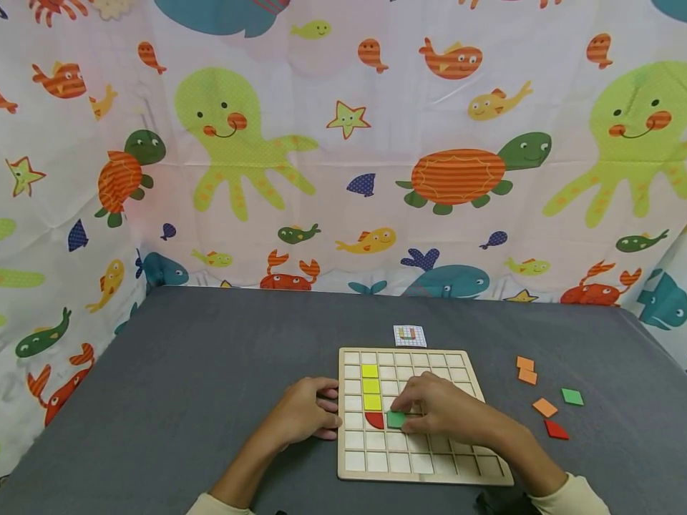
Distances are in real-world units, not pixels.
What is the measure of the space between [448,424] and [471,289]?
37.8cm

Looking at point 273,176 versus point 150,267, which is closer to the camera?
point 273,176

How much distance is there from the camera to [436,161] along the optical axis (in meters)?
0.571

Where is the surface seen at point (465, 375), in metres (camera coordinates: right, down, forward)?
(0.200, 0.216, 0.583)

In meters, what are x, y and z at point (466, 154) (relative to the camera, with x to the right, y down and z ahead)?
(0.195, -0.181, 0.562)

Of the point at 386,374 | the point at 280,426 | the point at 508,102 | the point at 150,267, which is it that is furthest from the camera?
the point at 150,267

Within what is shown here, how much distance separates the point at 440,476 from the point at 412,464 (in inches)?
1.44

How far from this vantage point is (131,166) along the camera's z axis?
617 millimetres

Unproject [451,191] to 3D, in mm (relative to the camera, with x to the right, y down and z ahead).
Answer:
(185, -125, 605)

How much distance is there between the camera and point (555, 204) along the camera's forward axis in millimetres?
606

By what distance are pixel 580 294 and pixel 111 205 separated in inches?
35.72

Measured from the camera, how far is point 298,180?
0.602 metres

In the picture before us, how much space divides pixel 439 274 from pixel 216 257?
0.466 m

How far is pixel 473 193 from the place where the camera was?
1.993 feet

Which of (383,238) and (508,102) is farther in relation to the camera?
(383,238)

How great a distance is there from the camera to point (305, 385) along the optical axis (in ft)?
1.556

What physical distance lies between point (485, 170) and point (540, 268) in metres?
0.262

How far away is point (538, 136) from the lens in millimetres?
538

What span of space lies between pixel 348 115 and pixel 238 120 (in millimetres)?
174

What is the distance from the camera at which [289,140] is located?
0.560 meters

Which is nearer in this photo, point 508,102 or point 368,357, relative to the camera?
point 508,102

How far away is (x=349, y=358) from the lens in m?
0.607

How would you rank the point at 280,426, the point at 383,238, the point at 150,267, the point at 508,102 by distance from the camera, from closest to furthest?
the point at 280,426 < the point at 508,102 < the point at 383,238 < the point at 150,267
